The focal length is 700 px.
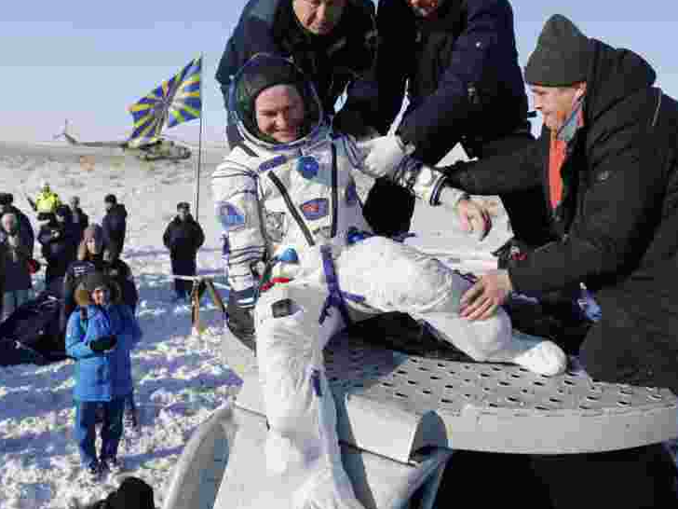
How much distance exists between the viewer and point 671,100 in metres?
2.15

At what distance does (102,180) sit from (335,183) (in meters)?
28.4

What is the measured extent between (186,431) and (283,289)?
5.25 metres

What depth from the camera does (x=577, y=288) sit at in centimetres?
294

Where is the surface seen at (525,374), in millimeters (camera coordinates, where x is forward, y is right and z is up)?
(2325, 630, -404)

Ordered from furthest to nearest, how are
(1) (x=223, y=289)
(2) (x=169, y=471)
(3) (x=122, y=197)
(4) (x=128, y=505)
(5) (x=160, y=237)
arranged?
1. (3) (x=122, y=197)
2. (5) (x=160, y=237)
3. (1) (x=223, y=289)
4. (2) (x=169, y=471)
5. (4) (x=128, y=505)

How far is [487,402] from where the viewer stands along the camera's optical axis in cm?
204

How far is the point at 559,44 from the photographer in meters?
2.13

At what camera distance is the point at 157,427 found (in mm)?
7140

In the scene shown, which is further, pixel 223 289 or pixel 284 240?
pixel 223 289

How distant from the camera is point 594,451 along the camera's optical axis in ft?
6.63

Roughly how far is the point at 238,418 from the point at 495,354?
888mm

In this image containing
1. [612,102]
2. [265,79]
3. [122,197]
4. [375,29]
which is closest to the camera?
[612,102]

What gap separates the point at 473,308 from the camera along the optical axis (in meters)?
2.26

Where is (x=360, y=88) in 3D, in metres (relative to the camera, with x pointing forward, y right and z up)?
(3.27, 0.10, 0.78)

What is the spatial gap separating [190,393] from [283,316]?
6.16 meters

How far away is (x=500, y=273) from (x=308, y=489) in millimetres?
936

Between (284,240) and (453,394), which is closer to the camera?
(453,394)

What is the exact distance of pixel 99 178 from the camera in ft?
97.7

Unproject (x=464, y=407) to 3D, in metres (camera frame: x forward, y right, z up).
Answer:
(1.97, 0.36, -0.44)

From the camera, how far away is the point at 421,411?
198cm

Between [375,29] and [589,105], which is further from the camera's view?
[375,29]

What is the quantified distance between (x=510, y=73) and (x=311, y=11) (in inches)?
35.5
